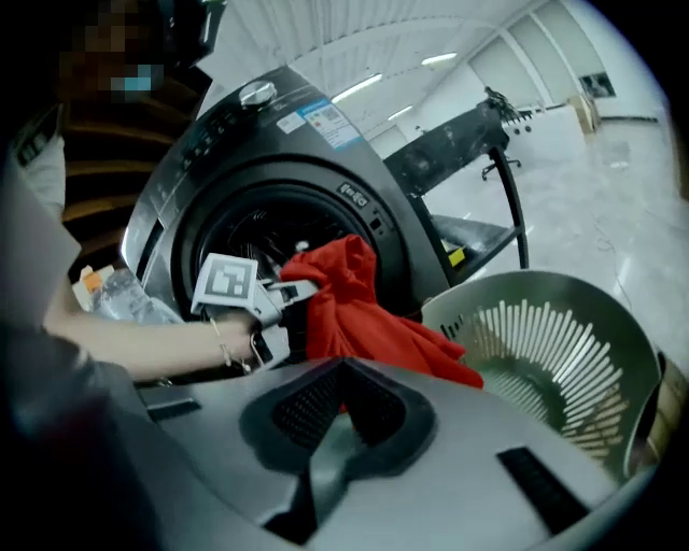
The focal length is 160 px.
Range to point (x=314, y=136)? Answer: Approx. 0.215 meters
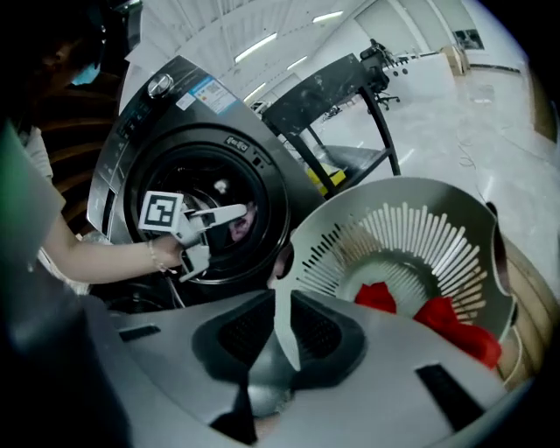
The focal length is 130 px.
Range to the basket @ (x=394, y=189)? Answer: Approx. 0.199 meters
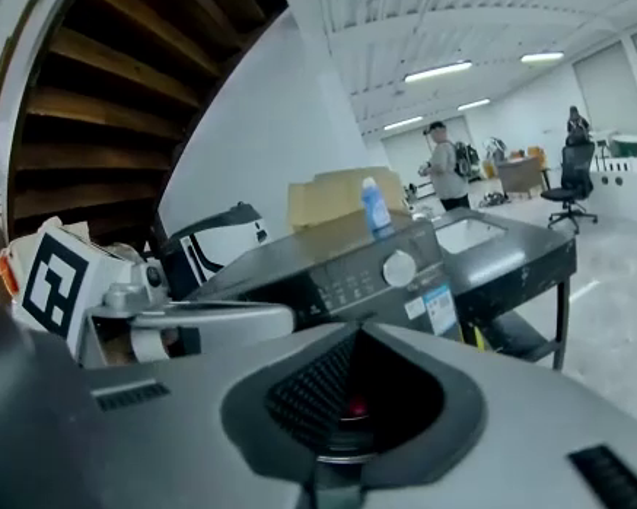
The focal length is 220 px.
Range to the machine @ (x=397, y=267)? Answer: Approx. 0.379 meters
